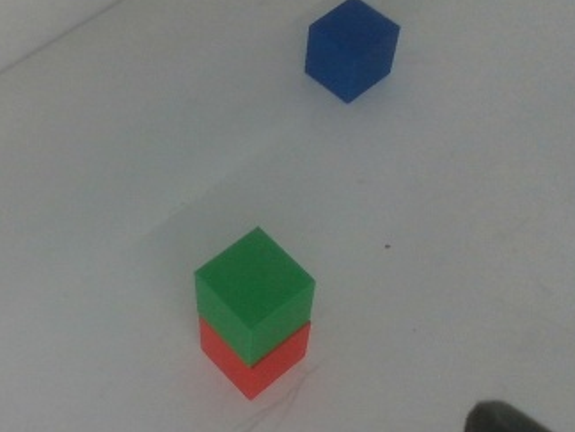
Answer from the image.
If x runs from the photo's left edge rightward, is the blue cube @ <352, 36>'s x minus the green cube @ <254, 285>'s x positive? Yes.
Shifting my gaze from the blue cube @ <352, 36> to the green cube @ <254, 285> in this shot, do my eyes move left or right? Left.
